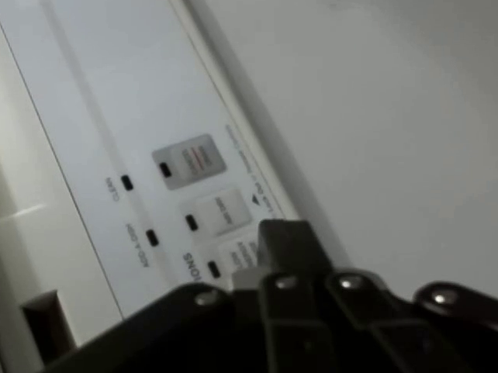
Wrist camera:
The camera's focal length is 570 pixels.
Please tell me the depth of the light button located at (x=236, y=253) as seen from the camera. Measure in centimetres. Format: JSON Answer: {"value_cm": 19.9}
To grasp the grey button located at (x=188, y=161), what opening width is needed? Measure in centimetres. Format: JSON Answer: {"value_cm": 1.7}
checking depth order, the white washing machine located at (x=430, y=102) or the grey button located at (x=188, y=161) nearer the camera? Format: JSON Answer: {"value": "grey button"}
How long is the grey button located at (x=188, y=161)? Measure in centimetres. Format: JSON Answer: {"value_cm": 2.4}
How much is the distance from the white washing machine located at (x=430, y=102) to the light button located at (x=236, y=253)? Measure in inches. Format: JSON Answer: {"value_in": 6.0}
